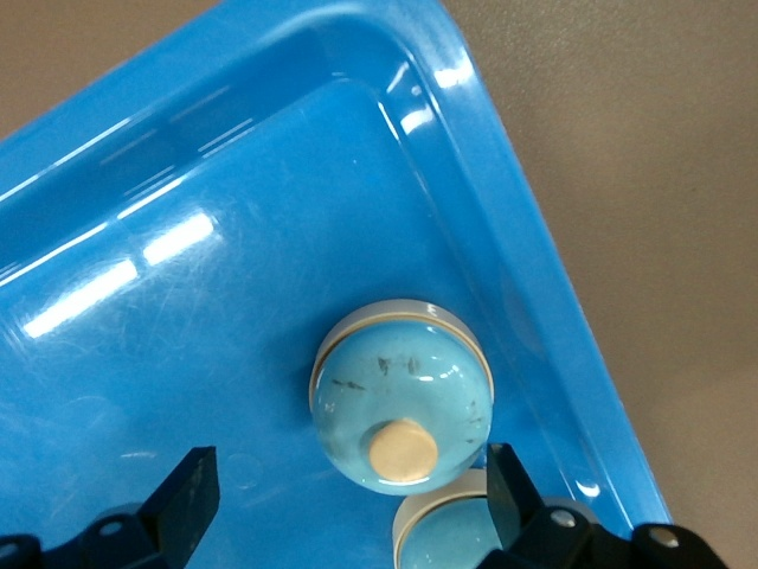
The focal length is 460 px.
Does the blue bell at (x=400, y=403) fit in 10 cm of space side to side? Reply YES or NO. YES.
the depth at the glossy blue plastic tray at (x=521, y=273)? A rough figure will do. Depth: 13 cm.
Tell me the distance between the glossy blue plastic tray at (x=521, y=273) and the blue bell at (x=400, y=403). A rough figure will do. ~5 cm
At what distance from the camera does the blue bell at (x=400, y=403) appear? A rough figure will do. Somewhere near 13 cm.
